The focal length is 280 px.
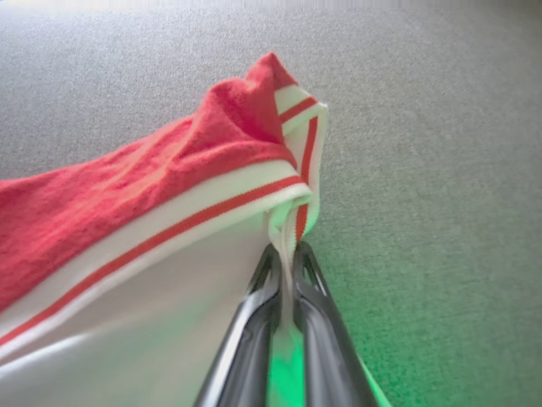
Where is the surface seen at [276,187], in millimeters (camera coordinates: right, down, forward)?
(3, -6, 103)

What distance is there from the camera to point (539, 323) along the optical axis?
0.342ft

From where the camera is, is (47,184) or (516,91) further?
(516,91)

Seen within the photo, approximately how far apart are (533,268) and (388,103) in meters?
0.111

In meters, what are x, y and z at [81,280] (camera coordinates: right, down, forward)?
(-0.066, 0.027, 0.099)

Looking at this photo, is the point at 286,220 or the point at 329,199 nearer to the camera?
the point at 286,220

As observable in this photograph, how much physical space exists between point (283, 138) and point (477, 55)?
0.618ft

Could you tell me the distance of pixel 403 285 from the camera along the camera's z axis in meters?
0.112

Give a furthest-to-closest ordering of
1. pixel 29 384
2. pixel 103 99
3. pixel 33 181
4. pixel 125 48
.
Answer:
pixel 125 48, pixel 103 99, pixel 33 181, pixel 29 384

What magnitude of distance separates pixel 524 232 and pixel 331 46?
0.541ft

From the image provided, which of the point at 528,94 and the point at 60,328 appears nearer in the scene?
the point at 60,328

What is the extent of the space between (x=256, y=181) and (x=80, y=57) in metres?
0.182

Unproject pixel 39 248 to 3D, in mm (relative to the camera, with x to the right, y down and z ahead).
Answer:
(-84, 16, 104)

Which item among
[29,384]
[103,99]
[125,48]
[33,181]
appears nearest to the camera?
[29,384]

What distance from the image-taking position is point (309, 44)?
199mm

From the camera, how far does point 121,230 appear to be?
10.2 cm

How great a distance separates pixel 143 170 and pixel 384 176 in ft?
0.362

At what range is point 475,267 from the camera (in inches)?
4.54

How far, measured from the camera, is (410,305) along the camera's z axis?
0.108 meters

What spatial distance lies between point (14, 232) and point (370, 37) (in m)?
0.242

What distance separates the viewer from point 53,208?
114mm

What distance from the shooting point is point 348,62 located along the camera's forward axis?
0.616 feet

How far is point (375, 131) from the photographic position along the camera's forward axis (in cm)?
15.4
